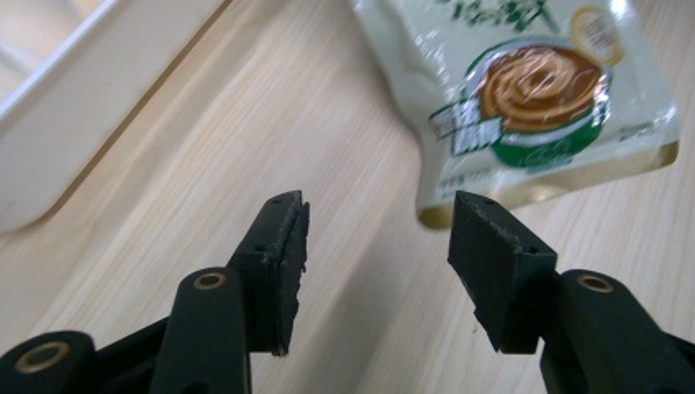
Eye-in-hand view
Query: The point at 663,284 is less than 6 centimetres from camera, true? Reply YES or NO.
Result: NO.
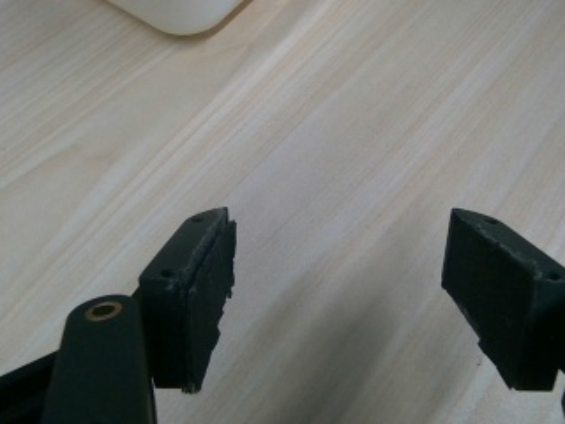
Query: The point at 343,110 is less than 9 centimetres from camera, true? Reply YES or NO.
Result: NO.
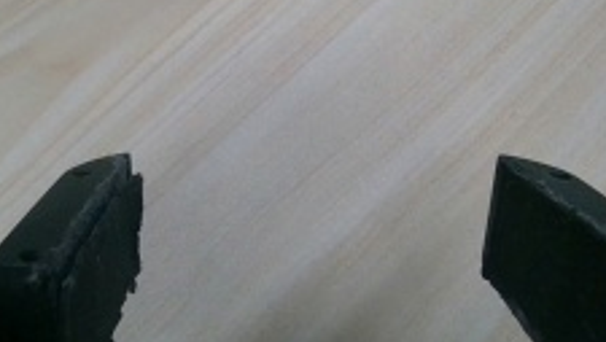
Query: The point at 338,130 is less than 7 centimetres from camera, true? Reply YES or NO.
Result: NO.
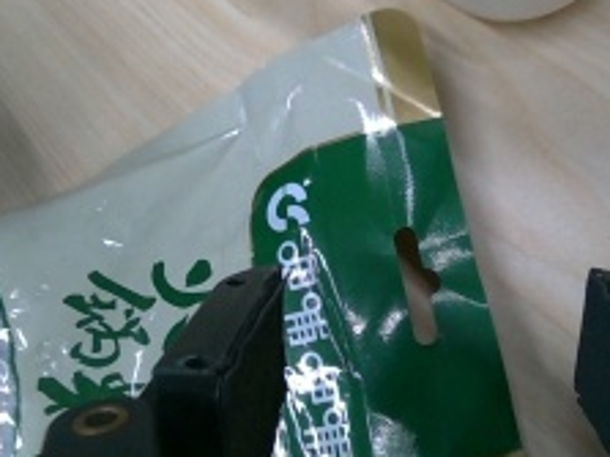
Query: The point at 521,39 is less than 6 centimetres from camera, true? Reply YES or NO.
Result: NO.
